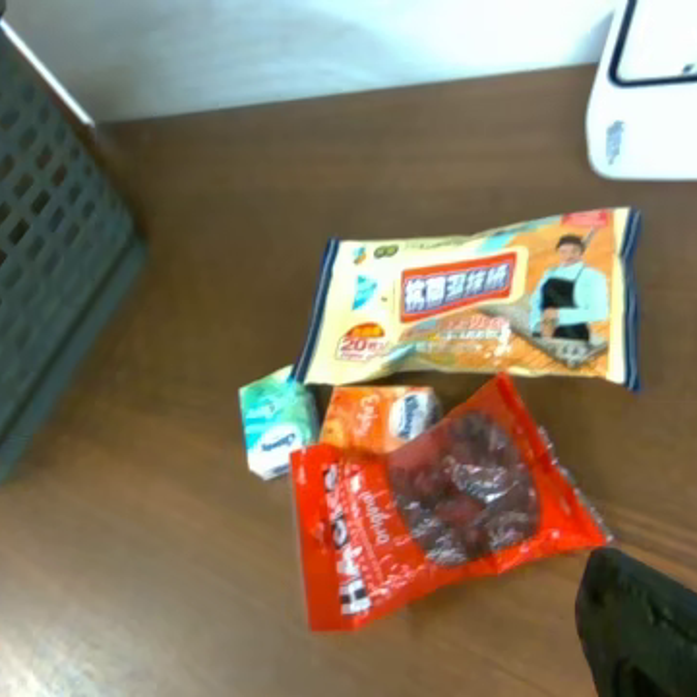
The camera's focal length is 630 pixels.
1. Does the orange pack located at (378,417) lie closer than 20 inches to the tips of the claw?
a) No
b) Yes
b) Yes
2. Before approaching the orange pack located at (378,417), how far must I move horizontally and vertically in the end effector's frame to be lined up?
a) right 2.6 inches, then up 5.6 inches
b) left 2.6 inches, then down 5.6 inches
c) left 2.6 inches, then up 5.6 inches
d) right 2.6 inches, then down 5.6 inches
d) right 2.6 inches, then down 5.6 inches
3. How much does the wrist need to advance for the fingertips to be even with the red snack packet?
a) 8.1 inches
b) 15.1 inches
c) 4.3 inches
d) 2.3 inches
a) 8.1 inches
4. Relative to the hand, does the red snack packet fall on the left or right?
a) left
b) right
b) right
